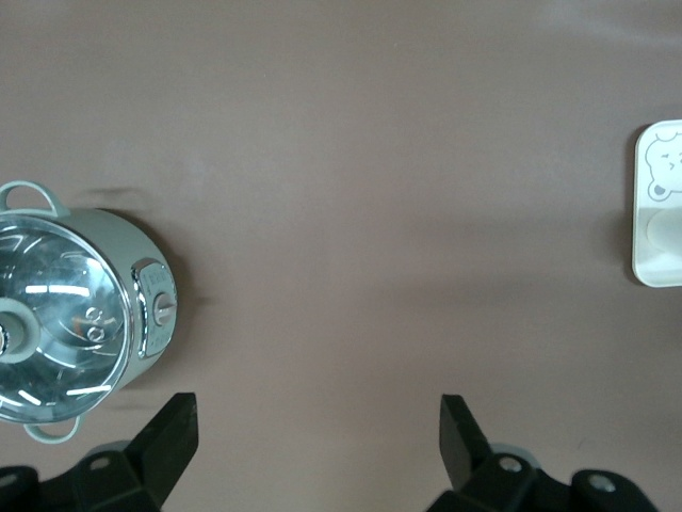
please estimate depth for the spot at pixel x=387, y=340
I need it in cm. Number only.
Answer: 59
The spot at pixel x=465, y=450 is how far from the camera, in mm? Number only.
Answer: 116
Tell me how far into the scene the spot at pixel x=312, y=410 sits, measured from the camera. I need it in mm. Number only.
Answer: 609
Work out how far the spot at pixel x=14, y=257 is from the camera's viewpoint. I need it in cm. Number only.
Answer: 52
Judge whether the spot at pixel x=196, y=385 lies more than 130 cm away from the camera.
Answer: Nope.
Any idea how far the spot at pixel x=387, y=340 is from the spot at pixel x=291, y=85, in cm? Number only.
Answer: 37
